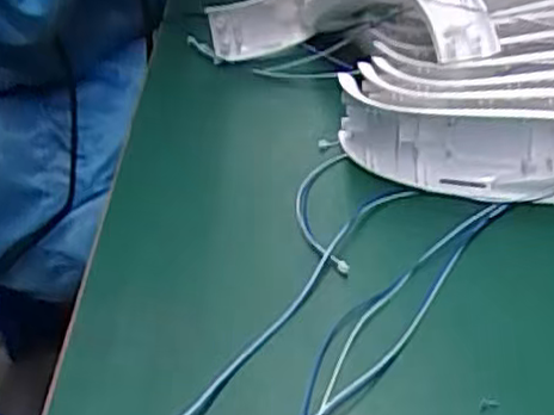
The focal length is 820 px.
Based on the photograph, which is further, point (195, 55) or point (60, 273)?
point (60, 273)

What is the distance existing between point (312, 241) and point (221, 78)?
237mm

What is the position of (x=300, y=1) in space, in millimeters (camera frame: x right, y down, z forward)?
(18, -160, 647)

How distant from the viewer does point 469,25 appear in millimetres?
497

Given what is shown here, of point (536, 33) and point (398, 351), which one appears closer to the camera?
point (398, 351)

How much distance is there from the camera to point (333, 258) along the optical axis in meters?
0.415

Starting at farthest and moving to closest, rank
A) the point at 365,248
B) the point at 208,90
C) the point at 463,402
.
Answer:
the point at 208,90
the point at 365,248
the point at 463,402

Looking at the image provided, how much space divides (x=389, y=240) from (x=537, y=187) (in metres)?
0.085

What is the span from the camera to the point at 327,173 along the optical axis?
0.492 m

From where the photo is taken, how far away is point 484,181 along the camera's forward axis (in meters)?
0.460

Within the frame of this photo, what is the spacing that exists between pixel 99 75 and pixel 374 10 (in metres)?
0.343

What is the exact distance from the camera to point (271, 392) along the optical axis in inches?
13.48

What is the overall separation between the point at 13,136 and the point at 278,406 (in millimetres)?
530

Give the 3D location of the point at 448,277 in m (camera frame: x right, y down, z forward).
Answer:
(0.085, 0.035, 0.405)

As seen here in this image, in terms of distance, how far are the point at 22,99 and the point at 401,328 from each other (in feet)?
1.708

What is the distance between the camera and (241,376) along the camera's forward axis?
35.3 cm

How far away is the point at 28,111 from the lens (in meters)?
0.775

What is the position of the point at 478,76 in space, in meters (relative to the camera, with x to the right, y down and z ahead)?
(0.117, -0.076, 0.478)

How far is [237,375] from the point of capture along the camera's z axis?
0.352 m

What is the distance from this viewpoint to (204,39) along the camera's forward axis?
645mm

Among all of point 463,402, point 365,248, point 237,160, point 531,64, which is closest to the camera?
point 463,402

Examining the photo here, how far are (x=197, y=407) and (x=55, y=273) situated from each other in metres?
0.523

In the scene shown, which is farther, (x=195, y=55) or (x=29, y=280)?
(x=29, y=280)
